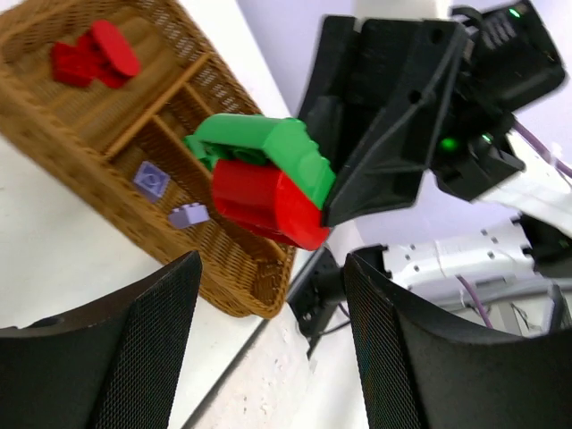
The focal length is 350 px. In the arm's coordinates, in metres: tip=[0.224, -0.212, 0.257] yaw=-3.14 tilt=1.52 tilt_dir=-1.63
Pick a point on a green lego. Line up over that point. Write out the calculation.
Green lego: at (255, 138)
Where the gripper would land: (31, 345)
Error right in the picture: about -0.043 m, ignoring height (the point only appears right of the landing spot because of the viewpoint)
Error up in the picture: about 0.017 m
Picture right, in the arm's axes = (cos(yaw), sin(yaw)) = (cos(-3.14), sin(-3.14)) = (-1.000, -0.002)
Picture up, in the arm's axes = (-sin(yaw), cos(yaw)) = (0.002, -1.000)
Move = error right * picture right + error up * picture up = -0.043 * (-1.000, -0.002) + 0.017 * (0.002, -1.000) = (0.043, -0.017) m
Goal = tip + move = (0.224, -0.212) + (0.043, -0.017) = (0.267, -0.229) m
Distance to move = sqrt(0.043^2 + (-0.017)^2) = 0.046 m
Lined up already (within 0.02 m)? 0.046 >= 0.02, so no
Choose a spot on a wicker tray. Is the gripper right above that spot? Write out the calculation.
Wicker tray: at (64, 133)
Where the gripper would land: (31, 345)
Error right in the picture: about -0.060 m, ignoring height (the point only appears right of the landing spot because of the viewpoint)
Error up in the picture: about 0.145 m
Picture right, in the arm's axes = (cos(yaw), sin(yaw)) = (cos(-3.14), sin(-3.14)) = (-1.000, -0.002)
Picture up, in the arm's axes = (-sin(yaw), cos(yaw)) = (0.002, -1.000)
Move = error right * picture right + error up * picture up = -0.060 * (-1.000, -0.002) + 0.145 * (0.002, -1.000) = (0.060, -0.145) m
Goal = tip + move = (0.224, -0.212) + (0.060, -0.145) = (0.284, -0.357) m
Distance to move = sqrt(0.060^2 + (-0.145)^2) = 0.157 m
Lined up (within 0.02 m)? 0.157 >= 0.02, so no
